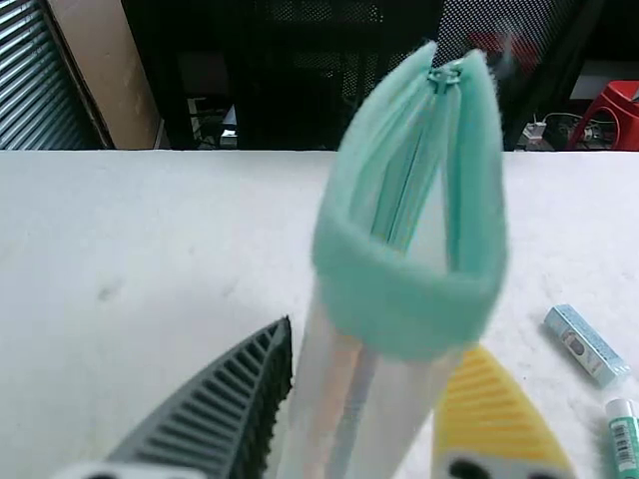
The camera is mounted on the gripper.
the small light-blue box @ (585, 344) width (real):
21 mm
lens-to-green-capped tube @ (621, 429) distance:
251 mm
